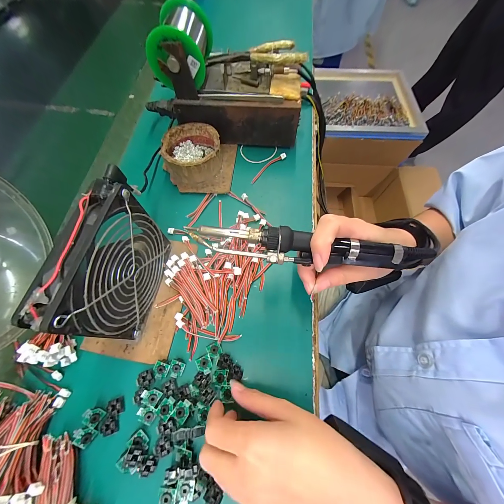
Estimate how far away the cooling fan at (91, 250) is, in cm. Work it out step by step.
Endpoints: (115, 165), (22, 328)
Actual span ≈ 18.1 cm
Span in the image = √((115 - 22)² + (328 - 165)²) = 188 px
Focal length ≈ 220 px
Depth = focal length × actual span / span in the image = 220 × 18.1 / 188 = 21.2 cm
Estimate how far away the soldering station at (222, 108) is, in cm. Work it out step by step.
Endpoints: (146, 104), (299, 119)
Actual span ≈ 23.1 cm
Span in the image = √((299 - 146)² + (119 - 104)²) = 154 px
Depth = focal length × actual span / span in the image = 220 × 23.1 / 154 = 33.0 cm
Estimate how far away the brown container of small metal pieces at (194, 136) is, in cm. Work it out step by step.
Endpoints: (161, 145), (220, 145)
Actual span ≈ 8.7 cm
Span in the image = 220 - 161 = 59 px
Depth = focal length × actual span / span in the image = 220 × 8.7 / 59 = 32.4 cm
